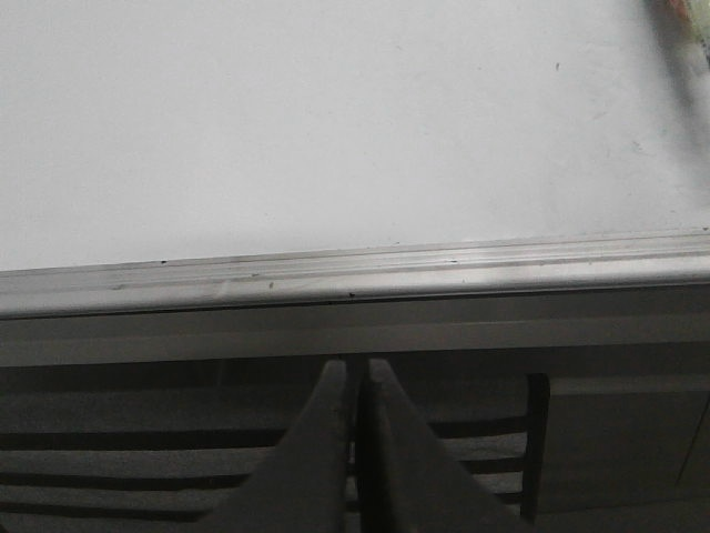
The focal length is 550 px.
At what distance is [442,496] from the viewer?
6.8cm

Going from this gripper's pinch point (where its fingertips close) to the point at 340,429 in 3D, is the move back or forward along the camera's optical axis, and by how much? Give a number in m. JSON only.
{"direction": "back", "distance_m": 0.032}

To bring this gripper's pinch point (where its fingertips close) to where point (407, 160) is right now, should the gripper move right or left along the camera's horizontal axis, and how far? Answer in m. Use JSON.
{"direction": "right", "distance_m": 0.023}

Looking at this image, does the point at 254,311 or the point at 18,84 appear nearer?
the point at 254,311

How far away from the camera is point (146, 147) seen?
0.250m

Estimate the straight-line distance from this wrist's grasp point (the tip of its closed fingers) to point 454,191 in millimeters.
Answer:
133

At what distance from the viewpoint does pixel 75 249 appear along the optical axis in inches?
10.00

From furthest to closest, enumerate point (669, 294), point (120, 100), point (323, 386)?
1. point (120, 100)
2. point (669, 294)
3. point (323, 386)

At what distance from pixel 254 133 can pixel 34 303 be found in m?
0.128

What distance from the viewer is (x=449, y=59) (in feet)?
0.756

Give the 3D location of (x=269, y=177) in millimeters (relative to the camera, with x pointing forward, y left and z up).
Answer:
(241, 38, 30)

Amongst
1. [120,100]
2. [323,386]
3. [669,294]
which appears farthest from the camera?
[120,100]

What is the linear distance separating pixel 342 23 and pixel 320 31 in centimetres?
1.0

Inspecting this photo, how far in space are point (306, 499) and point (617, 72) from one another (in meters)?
0.214

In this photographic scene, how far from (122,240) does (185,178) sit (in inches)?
1.61

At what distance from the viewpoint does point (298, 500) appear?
0.066 metres

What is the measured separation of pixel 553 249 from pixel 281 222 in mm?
115

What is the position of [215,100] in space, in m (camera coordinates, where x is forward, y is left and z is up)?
(0.245, 0.063, 0.064)

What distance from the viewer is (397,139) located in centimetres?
23.3

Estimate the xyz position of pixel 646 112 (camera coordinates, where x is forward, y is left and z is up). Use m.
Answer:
(0.219, -0.115, 0.052)

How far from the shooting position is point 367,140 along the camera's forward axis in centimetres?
23.5

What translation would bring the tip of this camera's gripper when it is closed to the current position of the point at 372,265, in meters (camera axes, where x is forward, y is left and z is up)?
(0.117, -0.007, 0.024)

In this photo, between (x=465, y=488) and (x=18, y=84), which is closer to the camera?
(x=465, y=488)

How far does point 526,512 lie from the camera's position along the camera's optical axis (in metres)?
0.402

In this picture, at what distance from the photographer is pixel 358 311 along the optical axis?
232 mm

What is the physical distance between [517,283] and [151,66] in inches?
7.38

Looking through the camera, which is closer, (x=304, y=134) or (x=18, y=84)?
(x=304, y=134)
